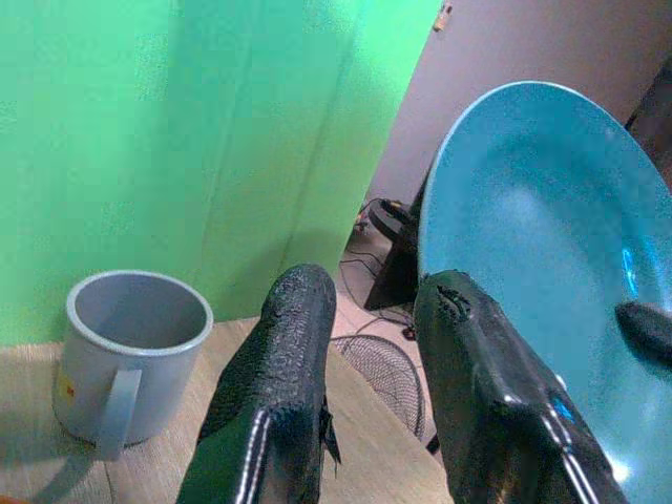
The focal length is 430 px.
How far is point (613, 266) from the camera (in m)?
0.263
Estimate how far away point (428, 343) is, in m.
0.087
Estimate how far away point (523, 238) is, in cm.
22.5
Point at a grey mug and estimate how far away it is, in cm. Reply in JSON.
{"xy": [130, 351], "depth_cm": 24.6}
